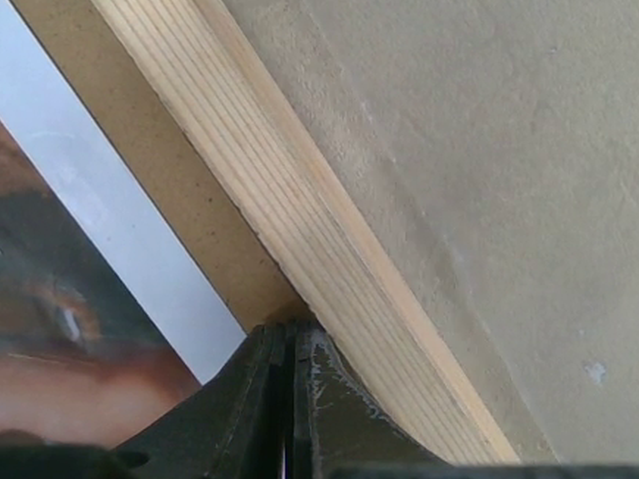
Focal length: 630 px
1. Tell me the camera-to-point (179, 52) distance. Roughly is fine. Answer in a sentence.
Relative to the camera, point (179, 52) sits at a depth of 0.13 metres.
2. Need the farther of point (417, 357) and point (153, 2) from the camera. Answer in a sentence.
Checking point (417, 357) against point (153, 2), the farther from the camera turns out to be point (417, 357).
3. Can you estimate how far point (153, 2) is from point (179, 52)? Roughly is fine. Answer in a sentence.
Point (153, 2) lies at a distance from point (179, 52) of about 0.01 metres.
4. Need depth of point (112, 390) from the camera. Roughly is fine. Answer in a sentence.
Seen from the camera, point (112, 390) lies at a depth of 0.15 metres.
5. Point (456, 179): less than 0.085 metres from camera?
No.
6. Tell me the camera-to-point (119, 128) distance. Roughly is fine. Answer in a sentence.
The distance between the lens and point (119, 128) is 0.13 metres.
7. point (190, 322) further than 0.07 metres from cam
Yes.
